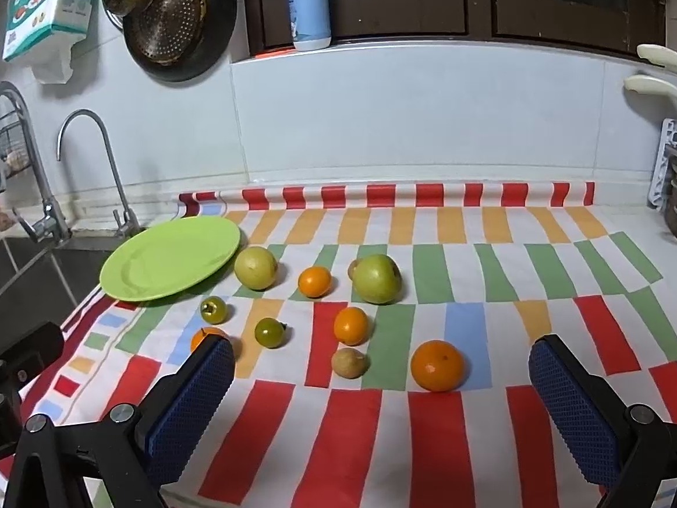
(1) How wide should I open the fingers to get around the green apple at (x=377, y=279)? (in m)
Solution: 0.049
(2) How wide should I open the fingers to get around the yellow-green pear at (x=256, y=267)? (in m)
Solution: 0.051
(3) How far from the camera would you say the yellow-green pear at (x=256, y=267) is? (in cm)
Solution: 37.2
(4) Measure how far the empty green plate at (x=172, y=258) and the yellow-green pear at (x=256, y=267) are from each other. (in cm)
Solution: 17.8
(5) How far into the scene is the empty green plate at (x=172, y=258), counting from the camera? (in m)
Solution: 0.446
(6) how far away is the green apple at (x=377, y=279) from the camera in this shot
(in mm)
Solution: 343
